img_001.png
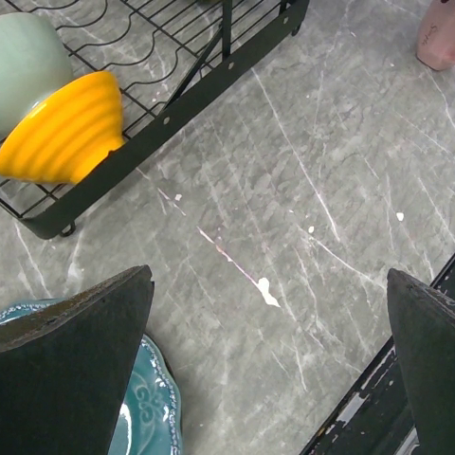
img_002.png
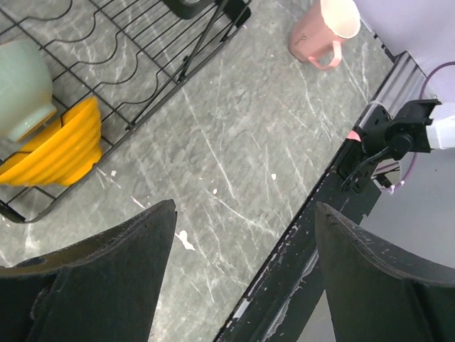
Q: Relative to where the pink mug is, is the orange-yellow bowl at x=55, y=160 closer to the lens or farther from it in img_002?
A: closer
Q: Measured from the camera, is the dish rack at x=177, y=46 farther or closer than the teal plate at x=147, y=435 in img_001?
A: farther
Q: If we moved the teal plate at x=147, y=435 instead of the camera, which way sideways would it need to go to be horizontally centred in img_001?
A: right
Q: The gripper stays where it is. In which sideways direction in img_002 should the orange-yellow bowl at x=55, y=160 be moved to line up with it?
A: right
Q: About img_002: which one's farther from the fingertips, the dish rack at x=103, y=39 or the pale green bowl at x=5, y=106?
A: the dish rack
